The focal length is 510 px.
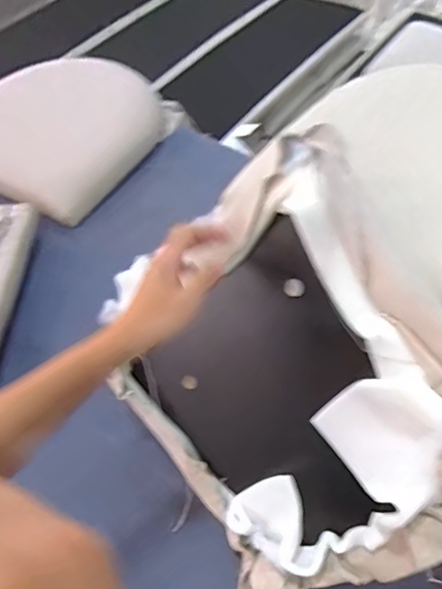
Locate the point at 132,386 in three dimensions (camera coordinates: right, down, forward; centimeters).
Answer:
(-12.8, 13.8, 75.8)

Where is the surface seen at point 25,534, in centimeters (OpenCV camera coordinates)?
(-6.3, 7.9, 16.6)

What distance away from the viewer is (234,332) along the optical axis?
2.244 feet

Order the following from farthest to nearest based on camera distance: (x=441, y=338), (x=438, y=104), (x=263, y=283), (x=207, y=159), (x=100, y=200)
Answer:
1. (x=207, y=159)
2. (x=100, y=200)
3. (x=438, y=104)
4. (x=263, y=283)
5. (x=441, y=338)

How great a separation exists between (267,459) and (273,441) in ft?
0.093

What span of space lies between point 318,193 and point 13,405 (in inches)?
13.88

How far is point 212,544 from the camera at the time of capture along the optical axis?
2.343 feet

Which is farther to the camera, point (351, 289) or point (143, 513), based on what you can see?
point (143, 513)

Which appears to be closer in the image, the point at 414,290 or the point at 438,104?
the point at 414,290

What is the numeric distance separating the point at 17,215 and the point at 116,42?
137.4 centimetres

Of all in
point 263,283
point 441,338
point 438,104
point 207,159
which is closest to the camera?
point 441,338

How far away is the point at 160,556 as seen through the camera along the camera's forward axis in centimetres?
72.1

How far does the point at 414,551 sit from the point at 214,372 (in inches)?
13.78

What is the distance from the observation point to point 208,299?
2.226 feet

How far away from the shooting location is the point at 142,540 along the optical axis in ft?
2.417

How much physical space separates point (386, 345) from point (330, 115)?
354 millimetres

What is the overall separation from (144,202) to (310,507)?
85.0 centimetres

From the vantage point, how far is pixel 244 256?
626mm

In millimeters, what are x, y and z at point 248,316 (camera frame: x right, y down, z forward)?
(37, 30, 664)

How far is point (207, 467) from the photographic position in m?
0.716

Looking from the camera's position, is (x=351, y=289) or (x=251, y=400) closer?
(x=351, y=289)

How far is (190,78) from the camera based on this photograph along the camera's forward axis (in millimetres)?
2153

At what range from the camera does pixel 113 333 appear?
487 millimetres
